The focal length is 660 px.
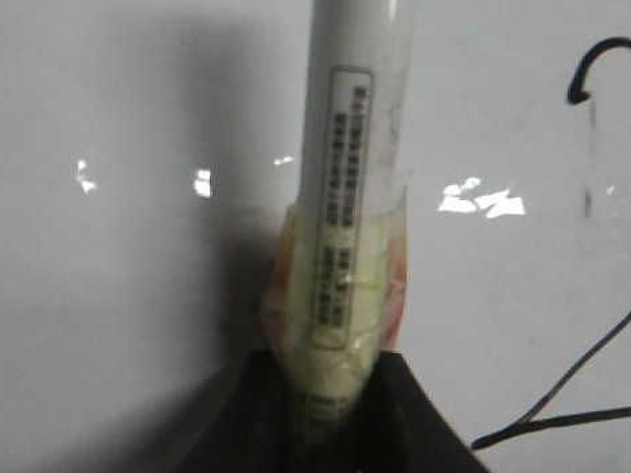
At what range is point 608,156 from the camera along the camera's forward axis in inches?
6.20

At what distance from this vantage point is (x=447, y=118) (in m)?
0.139

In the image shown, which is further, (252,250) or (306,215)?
(252,250)

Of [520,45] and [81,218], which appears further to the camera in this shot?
[520,45]

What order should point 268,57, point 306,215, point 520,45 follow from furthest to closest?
point 520,45, point 268,57, point 306,215

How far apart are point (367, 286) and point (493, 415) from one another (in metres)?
0.075

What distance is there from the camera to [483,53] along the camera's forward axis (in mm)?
139

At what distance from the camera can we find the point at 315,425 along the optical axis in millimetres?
105

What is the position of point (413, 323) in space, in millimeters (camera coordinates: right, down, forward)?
(22, 19, 146)

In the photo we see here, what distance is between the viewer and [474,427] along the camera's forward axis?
158 mm

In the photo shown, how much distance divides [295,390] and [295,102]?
53 millimetres

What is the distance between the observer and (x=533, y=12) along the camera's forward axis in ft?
0.466

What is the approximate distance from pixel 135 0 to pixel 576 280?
11.7cm

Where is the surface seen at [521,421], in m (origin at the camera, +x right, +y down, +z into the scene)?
(0.050, 0.045, 0.163)

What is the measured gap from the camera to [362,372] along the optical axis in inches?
4.15

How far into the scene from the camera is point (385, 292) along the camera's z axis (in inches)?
4.23

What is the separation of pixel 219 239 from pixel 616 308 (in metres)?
0.105

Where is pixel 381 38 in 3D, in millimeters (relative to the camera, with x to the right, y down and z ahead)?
(9, -27, 91)

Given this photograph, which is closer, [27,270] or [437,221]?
[27,270]

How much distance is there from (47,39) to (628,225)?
0.448 feet

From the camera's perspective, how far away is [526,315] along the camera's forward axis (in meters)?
0.157

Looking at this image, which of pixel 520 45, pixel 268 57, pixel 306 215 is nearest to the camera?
pixel 306 215
